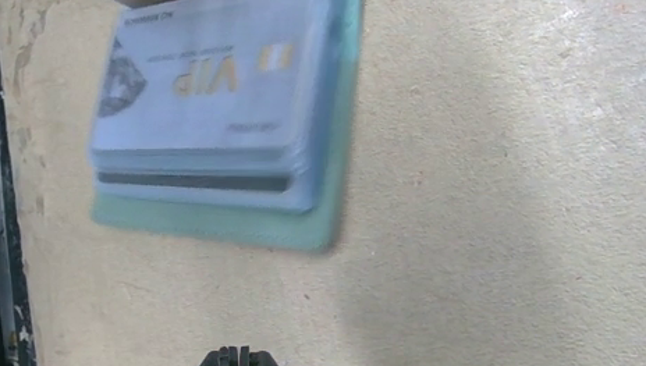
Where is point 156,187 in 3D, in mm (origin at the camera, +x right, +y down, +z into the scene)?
(-62, 2, 220)

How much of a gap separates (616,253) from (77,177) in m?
0.200

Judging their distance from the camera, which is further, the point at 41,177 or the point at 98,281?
the point at 41,177

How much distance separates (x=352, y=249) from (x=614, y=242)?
67 millimetres

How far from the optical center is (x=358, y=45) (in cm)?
18.9

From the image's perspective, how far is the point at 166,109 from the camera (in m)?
0.209

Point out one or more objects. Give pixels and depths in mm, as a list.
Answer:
- holder (343, 84): 189 mm
- VIP card (217, 84): 199 mm

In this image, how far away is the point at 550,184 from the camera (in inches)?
6.17

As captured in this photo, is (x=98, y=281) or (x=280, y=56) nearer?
(x=280, y=56)

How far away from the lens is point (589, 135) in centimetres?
15.4

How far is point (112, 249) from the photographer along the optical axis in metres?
0.232

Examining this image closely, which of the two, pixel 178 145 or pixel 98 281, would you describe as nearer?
pixel 178 145

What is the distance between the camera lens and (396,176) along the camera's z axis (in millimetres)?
177

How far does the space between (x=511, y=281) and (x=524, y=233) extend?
13mm

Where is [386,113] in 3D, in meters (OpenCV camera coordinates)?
(0.018, -0.020, 0.181)

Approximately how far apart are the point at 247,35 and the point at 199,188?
54mm

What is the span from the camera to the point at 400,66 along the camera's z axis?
0.181 meters

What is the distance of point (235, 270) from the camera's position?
0.657ft
